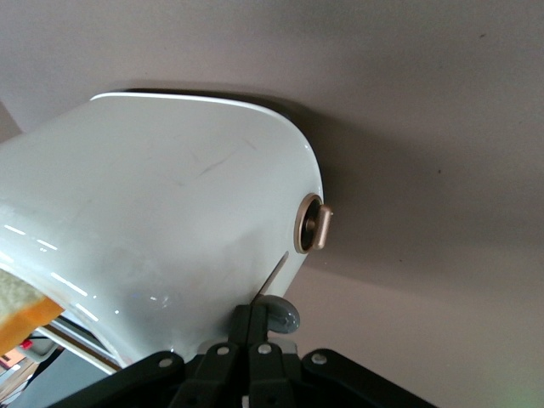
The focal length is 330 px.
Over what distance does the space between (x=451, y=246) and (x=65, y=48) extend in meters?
0.348

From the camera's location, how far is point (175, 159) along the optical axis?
16.3cm

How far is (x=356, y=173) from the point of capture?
223 millimetres

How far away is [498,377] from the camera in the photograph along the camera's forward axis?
11.01 inches

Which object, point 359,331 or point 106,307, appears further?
point 359,331

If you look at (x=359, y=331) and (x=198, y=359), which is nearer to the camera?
(x=198, y=359)

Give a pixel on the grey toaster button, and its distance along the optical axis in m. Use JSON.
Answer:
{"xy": [280, 313], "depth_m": 0.152}

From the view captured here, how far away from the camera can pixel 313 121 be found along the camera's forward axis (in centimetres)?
21.4

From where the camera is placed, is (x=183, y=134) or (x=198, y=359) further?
(x=183, y=134)

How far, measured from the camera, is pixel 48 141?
178mm

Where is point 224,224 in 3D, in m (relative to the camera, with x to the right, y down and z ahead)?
(-0.023, 0.009, 0.151)

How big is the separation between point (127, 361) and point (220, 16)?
193 mm

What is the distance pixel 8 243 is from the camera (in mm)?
131

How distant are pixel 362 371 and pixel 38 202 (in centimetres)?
14.3

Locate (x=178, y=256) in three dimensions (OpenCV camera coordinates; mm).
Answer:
(-40, 21, 134)

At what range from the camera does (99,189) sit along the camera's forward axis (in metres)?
0.145

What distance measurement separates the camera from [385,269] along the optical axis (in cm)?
26.5

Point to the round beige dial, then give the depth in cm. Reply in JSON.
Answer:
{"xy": [312, 224], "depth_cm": 20.9}

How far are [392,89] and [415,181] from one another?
6.1 cm
